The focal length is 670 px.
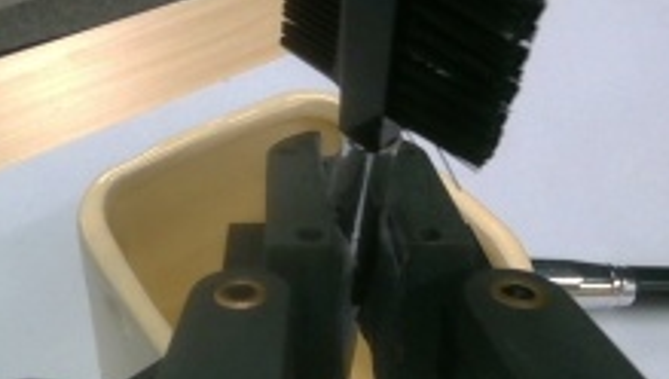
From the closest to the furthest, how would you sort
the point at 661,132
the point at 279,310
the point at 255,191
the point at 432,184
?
the point at 279,310, the point at 432,184, the point at 255,191, the point at 661,132

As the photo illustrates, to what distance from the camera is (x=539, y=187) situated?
1.079 feet

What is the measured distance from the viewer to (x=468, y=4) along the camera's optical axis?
3.03 inches

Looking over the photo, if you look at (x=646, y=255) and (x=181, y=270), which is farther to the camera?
(x=646, y=255)

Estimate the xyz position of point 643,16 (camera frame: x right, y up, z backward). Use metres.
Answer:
(0.208, 0.118, -0.461)

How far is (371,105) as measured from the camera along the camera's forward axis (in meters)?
0.089

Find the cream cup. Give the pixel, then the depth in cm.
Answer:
(151, 224), 16.2 cm

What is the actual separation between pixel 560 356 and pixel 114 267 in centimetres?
9.2

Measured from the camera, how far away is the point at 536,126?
36.0 cm

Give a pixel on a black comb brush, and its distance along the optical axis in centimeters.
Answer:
(410, 10), 8.0 centimeters

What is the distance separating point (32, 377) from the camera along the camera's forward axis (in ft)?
0.723

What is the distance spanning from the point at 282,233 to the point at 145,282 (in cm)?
10.9

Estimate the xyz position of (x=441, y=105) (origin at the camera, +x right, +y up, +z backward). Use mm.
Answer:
(13, 11, -85)

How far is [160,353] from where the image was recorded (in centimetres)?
11.8

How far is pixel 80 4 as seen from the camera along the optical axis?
1.507m

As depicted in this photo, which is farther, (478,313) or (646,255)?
(646,255)

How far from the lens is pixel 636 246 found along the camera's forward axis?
0.315 m

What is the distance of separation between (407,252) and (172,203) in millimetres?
99
